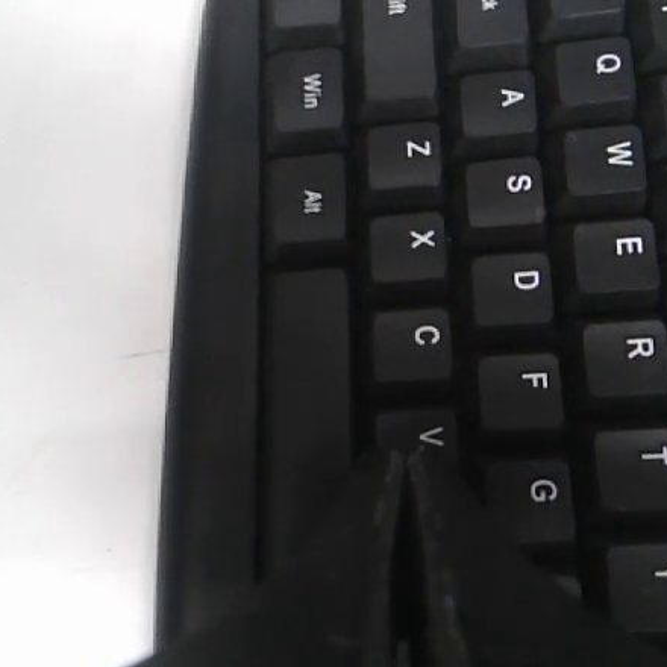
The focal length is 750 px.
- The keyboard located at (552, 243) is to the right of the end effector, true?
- yes
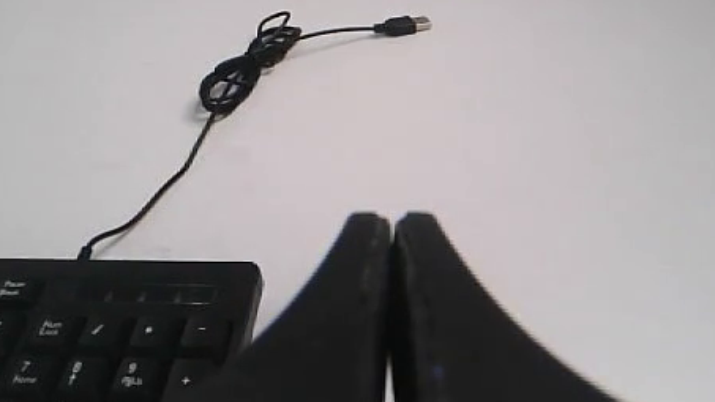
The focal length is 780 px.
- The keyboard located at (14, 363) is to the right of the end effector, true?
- no
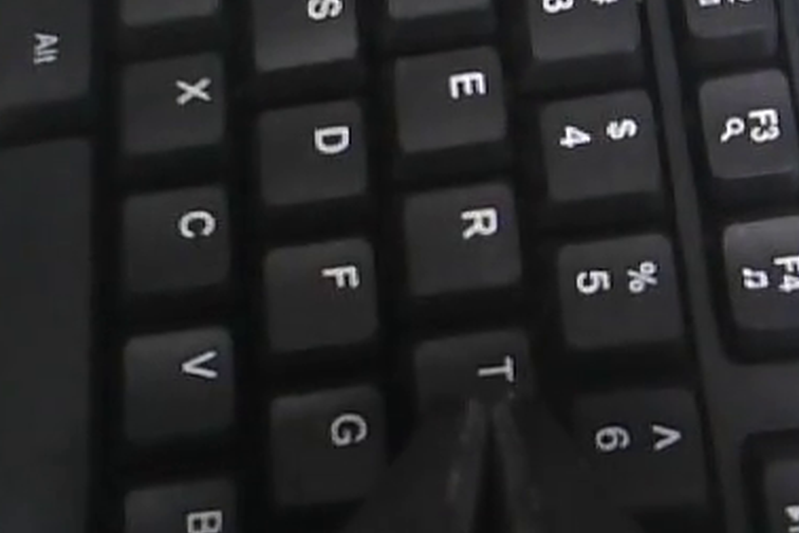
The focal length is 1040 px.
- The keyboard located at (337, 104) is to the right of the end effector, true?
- no
